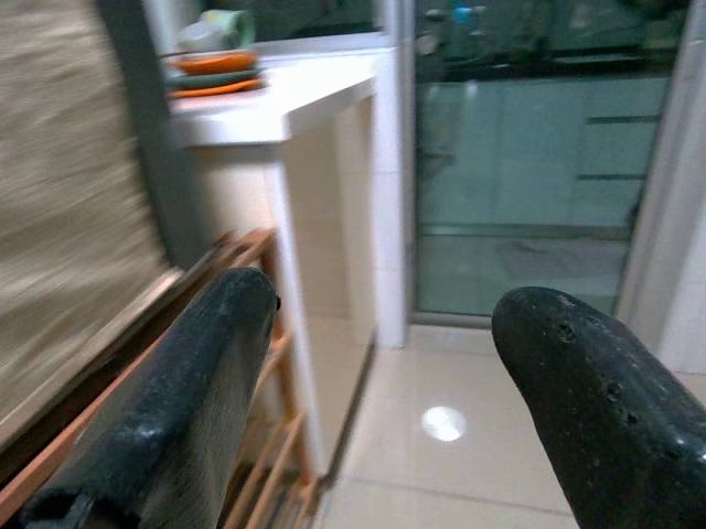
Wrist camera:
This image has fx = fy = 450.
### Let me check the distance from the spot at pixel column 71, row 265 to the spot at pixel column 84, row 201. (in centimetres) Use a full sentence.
The spot at pixel column 71, row 265 and the spot at pixel column 84, row 201 are 4.9 centimetres apart.

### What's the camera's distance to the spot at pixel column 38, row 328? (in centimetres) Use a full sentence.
The distance from the camera to the spot at pixel column 38, row 328 is 31.0 centimetres.

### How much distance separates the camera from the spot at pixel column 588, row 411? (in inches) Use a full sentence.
The spot at pixel column 588, row 411 is at a depth of 2.6 inches.

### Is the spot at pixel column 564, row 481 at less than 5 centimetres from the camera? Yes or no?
No

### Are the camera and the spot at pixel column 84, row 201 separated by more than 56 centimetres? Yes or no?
No

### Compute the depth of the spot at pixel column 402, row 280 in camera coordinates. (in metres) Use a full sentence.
The camera is separated from the spot at pixel column 402, row 280 by 1.114 metres.

